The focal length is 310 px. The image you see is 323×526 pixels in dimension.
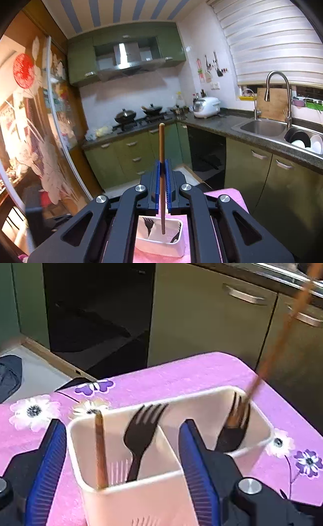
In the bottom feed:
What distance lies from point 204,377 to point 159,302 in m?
0.564

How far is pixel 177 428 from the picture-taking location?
0.251 meters

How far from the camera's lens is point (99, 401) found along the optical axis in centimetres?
44.4

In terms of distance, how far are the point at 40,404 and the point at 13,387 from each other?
1.147 m

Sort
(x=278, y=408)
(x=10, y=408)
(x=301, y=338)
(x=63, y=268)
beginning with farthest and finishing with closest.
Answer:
(x=63, y=268) → (x=301, y=338) → (x=278, y=408) → (x=10, y=408)

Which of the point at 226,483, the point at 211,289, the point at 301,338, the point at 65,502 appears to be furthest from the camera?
the point at 211,289

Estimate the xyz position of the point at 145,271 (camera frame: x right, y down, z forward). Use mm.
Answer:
(-48, -403, 953)

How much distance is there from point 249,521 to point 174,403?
0.164 meters

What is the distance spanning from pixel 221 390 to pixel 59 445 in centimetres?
16.5

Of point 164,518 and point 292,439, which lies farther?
point 292,439

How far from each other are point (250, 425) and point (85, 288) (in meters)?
1.081

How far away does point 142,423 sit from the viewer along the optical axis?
0.234 meters

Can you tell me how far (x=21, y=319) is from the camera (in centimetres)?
155.8

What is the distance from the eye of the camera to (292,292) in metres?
0.734

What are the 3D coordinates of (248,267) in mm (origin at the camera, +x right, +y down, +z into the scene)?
(252, -342, 778)

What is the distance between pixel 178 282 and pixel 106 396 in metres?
0.592

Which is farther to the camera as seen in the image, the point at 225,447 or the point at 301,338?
the point at 301,338

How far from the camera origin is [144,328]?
1.095 metres

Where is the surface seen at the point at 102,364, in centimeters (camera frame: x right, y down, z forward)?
(-26.5, -13.1, 135.2)

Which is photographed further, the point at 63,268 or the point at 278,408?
the point at 63,268

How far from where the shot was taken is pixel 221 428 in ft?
0.871

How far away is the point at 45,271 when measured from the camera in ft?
4.042

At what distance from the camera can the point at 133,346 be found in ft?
3.860
